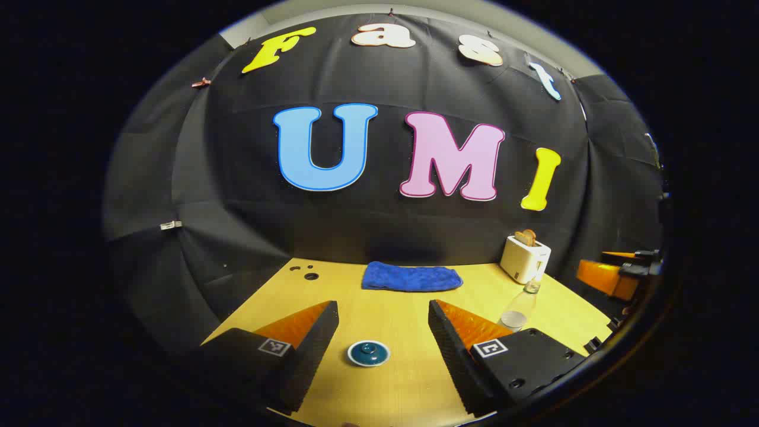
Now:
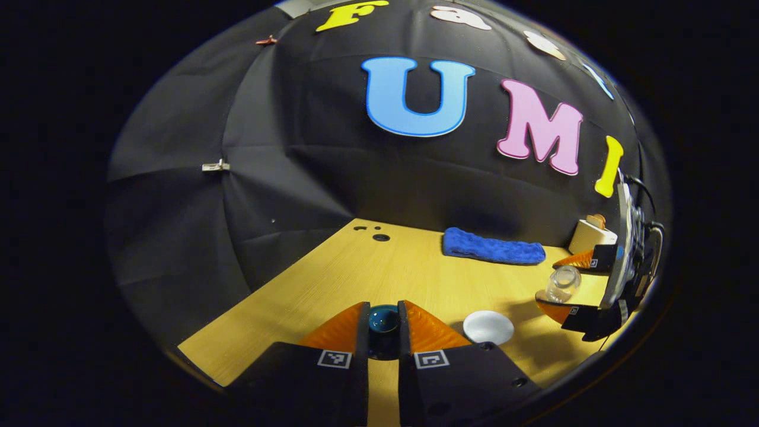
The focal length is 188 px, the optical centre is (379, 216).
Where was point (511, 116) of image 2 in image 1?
[414, 155]
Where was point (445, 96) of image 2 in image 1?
[346, 146]
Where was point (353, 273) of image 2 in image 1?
[285, 311]
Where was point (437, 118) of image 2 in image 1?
[340, 170]
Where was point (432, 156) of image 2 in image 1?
[341, 204]
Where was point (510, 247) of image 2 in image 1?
[428, 274]
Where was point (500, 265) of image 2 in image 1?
[414, 294]
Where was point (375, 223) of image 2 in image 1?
[309, 261]
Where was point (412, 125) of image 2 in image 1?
[319, 180]
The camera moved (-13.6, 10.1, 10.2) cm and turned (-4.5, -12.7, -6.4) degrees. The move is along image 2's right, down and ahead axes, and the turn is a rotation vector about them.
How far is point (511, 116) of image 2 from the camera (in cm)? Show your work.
Same point in image 1: (414, 155)
Lens distortion: too large to triangulate
Depth by eye ≈ 38.0 cm
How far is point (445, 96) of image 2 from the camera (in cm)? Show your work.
Same point in image 1: (346, 146)
Lens distortion: too large to triangulate
Depth by eye ≈ 41.3 cm
